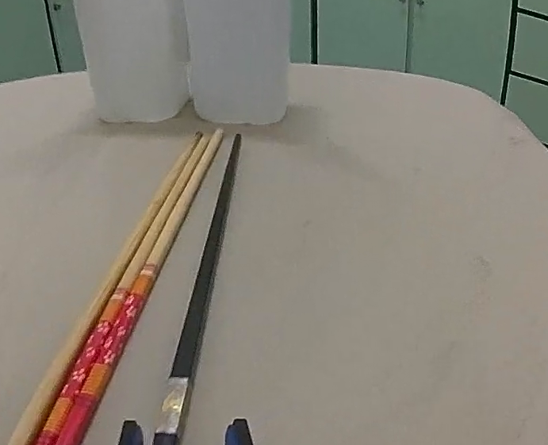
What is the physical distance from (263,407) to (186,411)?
0.075 ft

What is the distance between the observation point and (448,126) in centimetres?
34.5

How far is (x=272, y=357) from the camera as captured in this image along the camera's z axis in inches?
6.08

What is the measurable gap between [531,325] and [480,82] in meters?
1.69

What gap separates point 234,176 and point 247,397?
0.478ft

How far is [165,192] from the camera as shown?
245 mm

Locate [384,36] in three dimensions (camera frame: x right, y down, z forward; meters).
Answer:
(0.428, -0.700, 1.701)

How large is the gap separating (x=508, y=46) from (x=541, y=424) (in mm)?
1716

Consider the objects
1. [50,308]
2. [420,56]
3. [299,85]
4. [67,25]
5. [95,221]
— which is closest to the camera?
[50,308]

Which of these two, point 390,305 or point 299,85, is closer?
point 390,305

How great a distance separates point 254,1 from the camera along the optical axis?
0.28 meters

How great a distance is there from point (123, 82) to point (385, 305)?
0.800ft

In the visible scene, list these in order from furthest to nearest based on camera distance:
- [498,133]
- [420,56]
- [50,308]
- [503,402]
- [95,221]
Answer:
1. [420,56]
2. [498,133]
3. [95,221]
4. [50,308]
5. [503,402]

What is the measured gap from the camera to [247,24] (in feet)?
0.97

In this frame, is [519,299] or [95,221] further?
[95,221]

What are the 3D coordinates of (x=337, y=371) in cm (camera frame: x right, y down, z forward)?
(2.1, 4.7, 15.0)

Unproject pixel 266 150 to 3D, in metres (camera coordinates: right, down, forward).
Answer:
(-0.004, -0.044, 0.294)

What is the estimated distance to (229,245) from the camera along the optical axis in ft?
0.68

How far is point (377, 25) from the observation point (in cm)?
169.3

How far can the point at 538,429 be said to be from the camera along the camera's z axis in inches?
5.11

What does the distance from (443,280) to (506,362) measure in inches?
1.82

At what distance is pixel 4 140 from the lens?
1.086ft

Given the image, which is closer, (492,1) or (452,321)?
(452,321)
